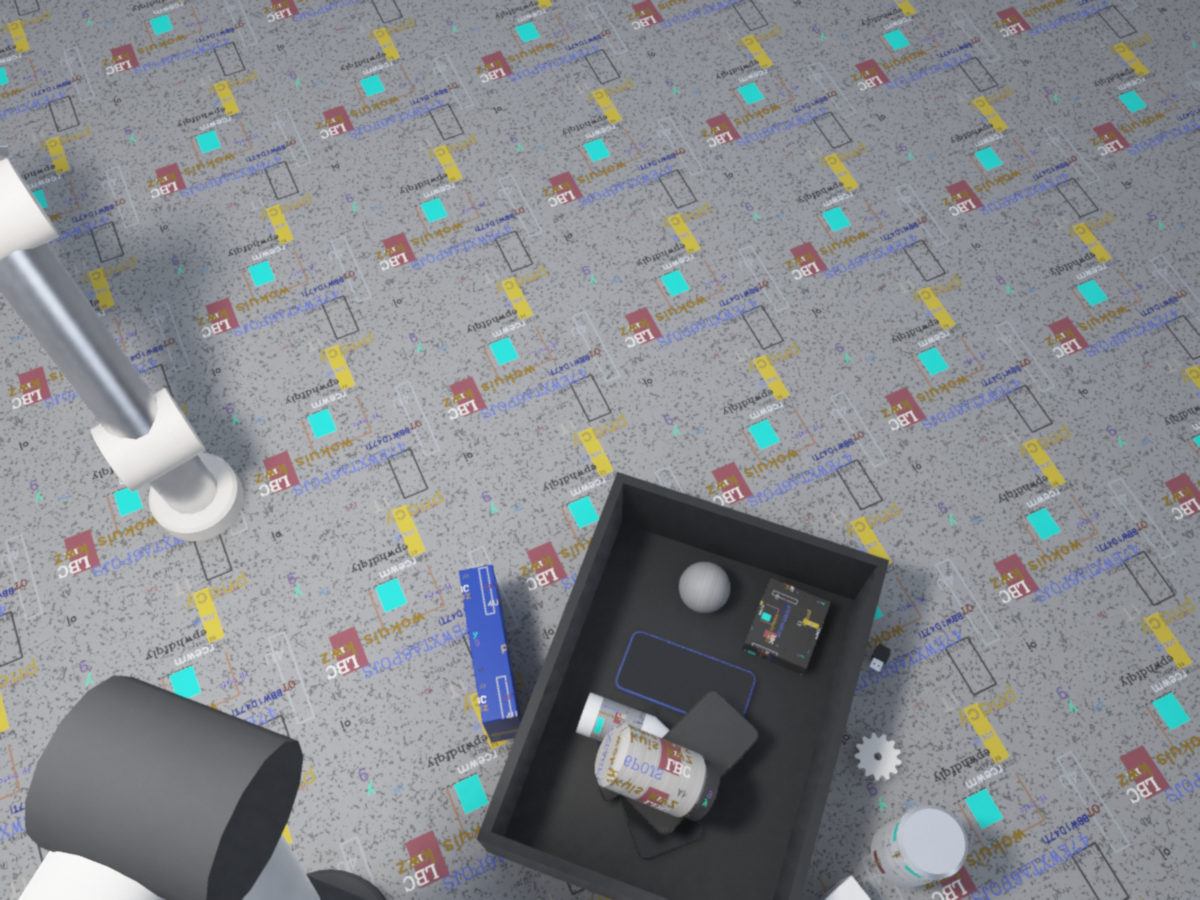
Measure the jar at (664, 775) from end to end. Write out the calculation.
Physical span: about 12.0 cm
Edges: (599, 748), (715, 797)
Span in the image = sqrt((715 - 599)^2 + (797 - 748)^2) = 126 px
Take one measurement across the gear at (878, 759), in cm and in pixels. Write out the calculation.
Physical span: about 4.9 cm
Edges: (860, 739), (893, 775)
Span in the image = sqrt((893 - 860)^2 + (775 - 739)^2) = 49 px
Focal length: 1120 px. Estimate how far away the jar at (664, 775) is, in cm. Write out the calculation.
Distance from the camera = focal length * physical span / span in the image = 1120 * 12.0 / 126 = 106.7 cm
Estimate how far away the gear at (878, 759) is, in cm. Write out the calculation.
Distance from the camera = focal length * physical span / span in the image = 1120 * 4.9 / 49 = 112.0 cm
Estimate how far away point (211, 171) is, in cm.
153.4
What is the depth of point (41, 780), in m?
0.60
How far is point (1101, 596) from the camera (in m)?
1.28
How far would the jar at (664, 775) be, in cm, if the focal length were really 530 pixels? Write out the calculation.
Distance from the camera = focal length * physical span / span in the image = 530 * 12.0 / 126 = 50.5 cm
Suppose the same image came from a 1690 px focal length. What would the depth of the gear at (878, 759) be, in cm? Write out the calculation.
Distance from the camera = focal length * physical span / span in the image = 1690 * 4.9 / 49 = 169.0 cm
